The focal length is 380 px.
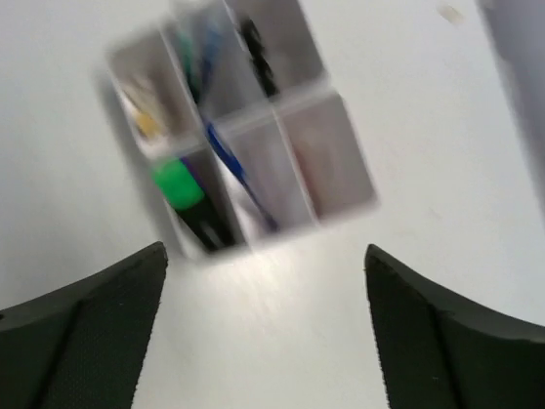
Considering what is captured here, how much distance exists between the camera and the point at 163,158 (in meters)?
0.311

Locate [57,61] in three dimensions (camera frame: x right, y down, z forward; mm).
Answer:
(-203, -135, 363)

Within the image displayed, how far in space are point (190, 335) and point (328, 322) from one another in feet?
0.477

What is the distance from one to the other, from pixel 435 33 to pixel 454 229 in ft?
0.822

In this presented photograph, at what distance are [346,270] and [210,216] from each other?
0.576 ft

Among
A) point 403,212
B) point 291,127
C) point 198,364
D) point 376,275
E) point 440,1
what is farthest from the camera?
point 440,1

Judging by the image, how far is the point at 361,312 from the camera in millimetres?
422

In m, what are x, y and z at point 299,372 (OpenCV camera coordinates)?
(0.028, 0.176, 0.397)

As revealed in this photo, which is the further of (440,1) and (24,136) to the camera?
(440,1)

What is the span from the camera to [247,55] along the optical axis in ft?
0.959

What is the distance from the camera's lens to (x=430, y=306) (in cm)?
8.6

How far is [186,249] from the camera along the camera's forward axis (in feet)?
1.178

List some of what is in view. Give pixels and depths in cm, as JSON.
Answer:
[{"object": "highlighter", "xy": [175, 184], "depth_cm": 29.1}, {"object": "tray", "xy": [334, 164], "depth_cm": 32.7}]

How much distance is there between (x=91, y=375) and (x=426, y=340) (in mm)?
80

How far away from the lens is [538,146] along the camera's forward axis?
526 mm

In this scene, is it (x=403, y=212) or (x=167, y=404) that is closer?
(x=167, y=404)

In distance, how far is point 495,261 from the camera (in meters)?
0.476

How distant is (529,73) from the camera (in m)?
0.512
